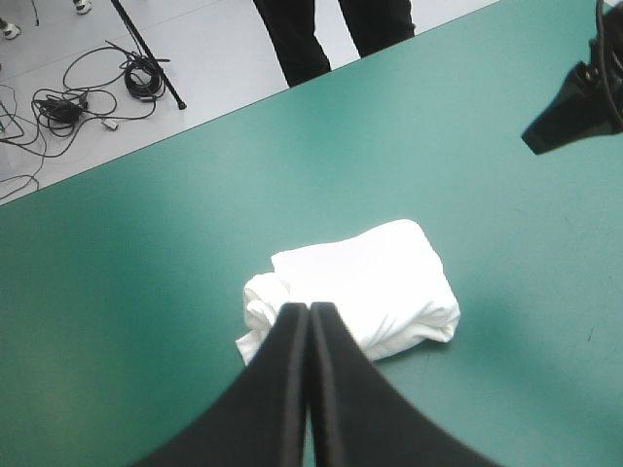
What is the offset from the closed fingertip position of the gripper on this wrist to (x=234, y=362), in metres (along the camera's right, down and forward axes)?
(-0.081, 0.133, 0.397)

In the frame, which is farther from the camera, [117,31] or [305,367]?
[117,31]

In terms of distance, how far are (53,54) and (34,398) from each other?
210.7 cm

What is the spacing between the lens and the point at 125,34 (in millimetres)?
2255

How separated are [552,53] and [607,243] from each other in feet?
1.121

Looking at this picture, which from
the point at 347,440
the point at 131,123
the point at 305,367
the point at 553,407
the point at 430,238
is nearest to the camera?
the point at 347,440

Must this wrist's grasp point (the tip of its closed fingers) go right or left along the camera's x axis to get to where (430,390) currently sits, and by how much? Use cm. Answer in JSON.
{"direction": "right", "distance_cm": 12.0}

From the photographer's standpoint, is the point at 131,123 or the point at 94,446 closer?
the point at 94,446

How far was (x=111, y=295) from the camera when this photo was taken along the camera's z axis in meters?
0.578

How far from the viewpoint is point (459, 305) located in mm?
528

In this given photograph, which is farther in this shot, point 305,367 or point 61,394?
point 61,394

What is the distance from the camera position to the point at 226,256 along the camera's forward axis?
59.3 centimetres

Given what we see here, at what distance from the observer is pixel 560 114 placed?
0.386 meters

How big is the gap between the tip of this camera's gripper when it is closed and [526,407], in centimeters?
43.0

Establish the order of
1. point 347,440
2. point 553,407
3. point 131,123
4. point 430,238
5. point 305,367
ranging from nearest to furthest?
1. point 347,440
2. point 305,367
3. point 553,407
4. point 430,238
5. point 131,123

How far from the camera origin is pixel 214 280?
57.5cm

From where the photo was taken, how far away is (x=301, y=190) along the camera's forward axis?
0.641m

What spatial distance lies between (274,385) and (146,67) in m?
2.087

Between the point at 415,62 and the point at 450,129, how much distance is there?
0.497 ft

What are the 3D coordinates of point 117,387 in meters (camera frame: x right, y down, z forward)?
(-0.202, 0.189, 0.513)

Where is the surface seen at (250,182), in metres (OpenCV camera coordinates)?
(-0.079, -0.037, 0.656)

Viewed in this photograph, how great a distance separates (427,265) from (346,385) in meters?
0.453

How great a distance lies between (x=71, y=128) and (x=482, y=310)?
1848 millimetres

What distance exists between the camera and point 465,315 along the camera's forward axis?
520 millimetres

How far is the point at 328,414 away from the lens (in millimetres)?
72

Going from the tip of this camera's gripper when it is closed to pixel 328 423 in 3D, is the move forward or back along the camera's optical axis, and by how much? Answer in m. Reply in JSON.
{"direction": "back", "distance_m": 0.050}

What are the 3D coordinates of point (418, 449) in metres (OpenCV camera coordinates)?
(0.014, 0.031, 0.062)
